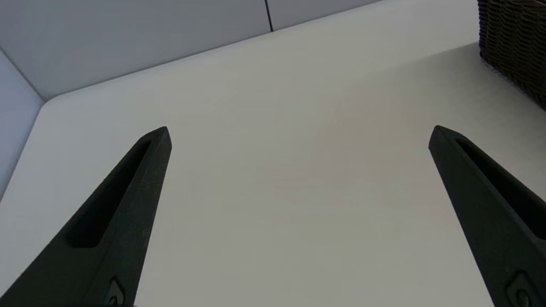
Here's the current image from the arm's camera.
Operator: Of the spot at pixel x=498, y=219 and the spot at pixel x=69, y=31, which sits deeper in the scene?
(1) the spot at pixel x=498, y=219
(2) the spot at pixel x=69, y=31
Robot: 2
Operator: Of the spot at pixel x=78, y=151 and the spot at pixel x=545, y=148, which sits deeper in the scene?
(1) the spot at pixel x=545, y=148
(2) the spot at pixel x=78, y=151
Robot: 2
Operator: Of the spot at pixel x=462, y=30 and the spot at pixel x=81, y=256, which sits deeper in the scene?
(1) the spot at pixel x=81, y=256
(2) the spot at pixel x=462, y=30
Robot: 2
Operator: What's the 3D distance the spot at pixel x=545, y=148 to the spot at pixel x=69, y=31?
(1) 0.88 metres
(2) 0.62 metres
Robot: 2
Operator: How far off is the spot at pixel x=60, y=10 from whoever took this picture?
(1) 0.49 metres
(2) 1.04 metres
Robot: 1
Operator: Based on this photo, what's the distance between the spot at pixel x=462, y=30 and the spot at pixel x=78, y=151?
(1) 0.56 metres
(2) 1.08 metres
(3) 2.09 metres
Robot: 1
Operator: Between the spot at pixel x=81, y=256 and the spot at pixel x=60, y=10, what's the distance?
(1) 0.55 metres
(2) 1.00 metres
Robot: 1
